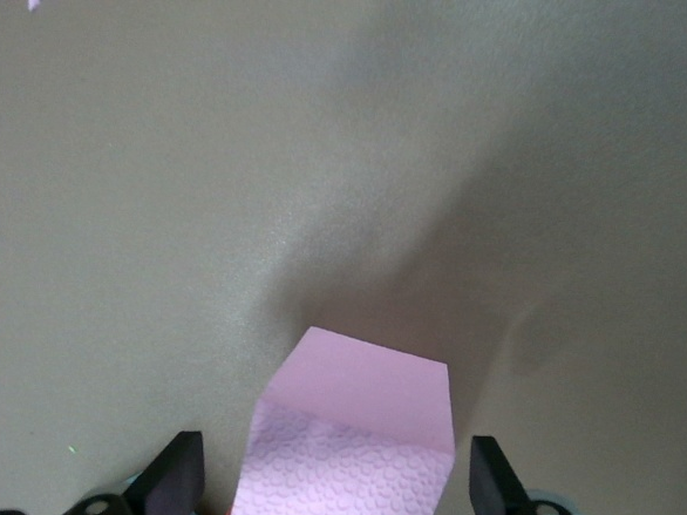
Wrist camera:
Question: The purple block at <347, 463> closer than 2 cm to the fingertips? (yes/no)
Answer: No.

